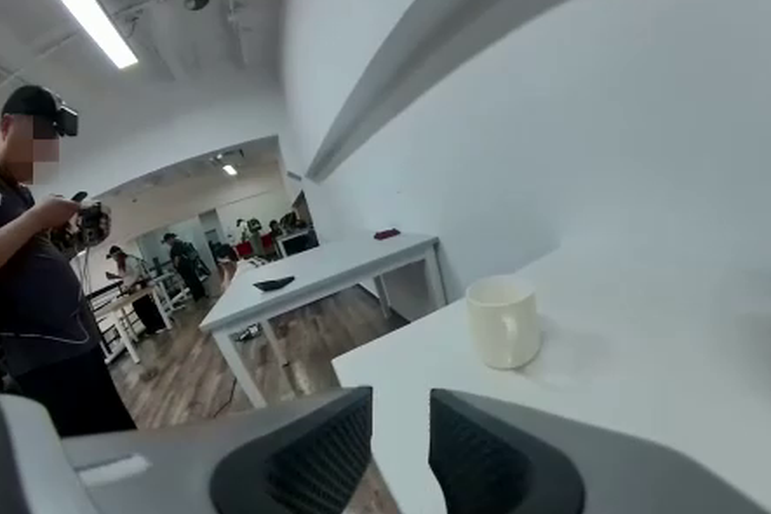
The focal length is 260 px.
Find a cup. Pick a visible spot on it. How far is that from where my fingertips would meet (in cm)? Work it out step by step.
Where the fingertips would meet: at (386, 385), depth ≈ 10.7 cm
Cup: at (502, 321), depth ≈ 26.7 cm
Forward = object depth - fingertip depth = 26.7 - 10.7 = 16.0 cm
Right of the fingertips ≈ 11.4 cm
Down from the fingertips ≈ 1.0 cm
Distance = √(forward² + right² + down²) = √(16.0² + 11.4² + 1.0²) = 19.7 cm
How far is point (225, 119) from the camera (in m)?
2.602
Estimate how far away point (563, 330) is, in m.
0.323
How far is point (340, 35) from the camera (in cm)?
93.2
